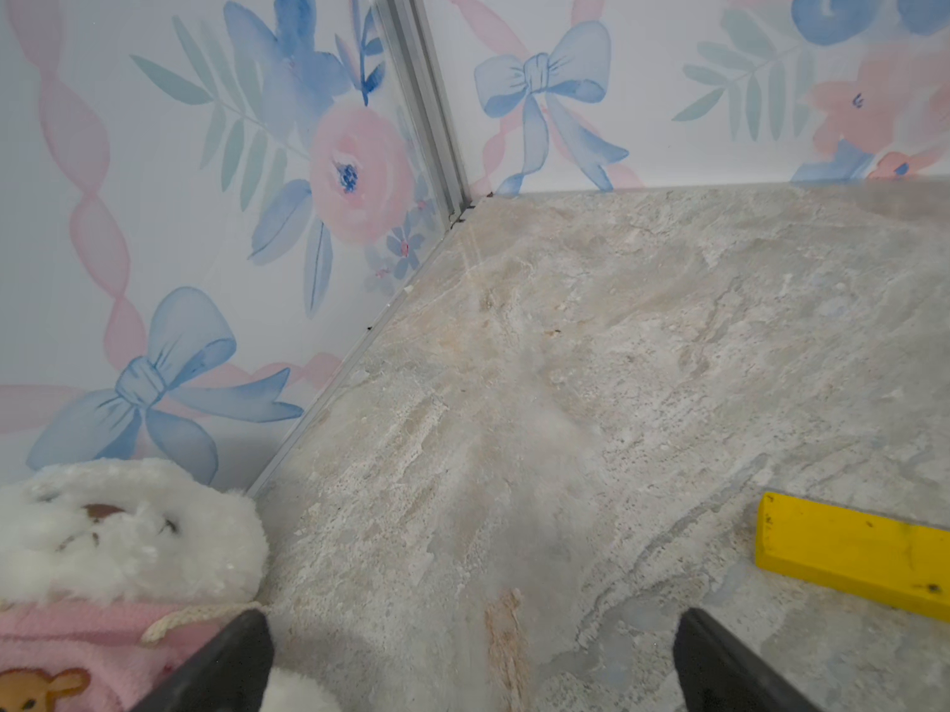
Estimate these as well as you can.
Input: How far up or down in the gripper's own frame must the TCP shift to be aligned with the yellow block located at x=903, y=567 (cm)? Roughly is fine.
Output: In the gripper's frame, the vertical correction needed to align with the yellow block located at x=903, y=567 is 4 centimetres down.
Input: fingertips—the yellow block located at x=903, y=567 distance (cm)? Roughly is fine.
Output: The fingertips are 18 centimetres from the yellow block located at x=903, y=567.
